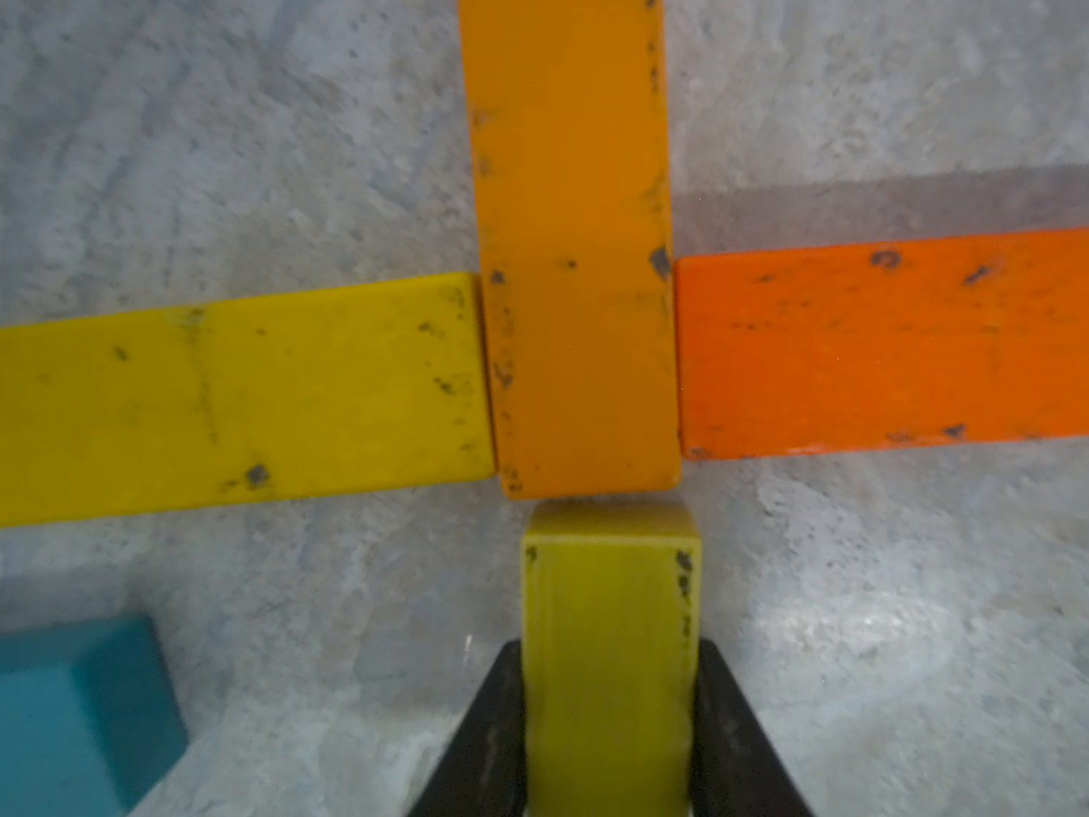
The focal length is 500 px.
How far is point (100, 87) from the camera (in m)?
0.083
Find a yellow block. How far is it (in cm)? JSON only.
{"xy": [606, 580], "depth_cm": 7.7}
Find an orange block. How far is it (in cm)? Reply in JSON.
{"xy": [982, 336], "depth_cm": 7.2}
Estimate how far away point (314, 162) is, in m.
0.084
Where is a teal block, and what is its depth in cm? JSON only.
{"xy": [17, 710], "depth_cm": 8.3}
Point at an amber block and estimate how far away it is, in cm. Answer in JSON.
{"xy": [572, 189], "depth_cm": 7.0}
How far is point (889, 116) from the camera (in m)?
0.081
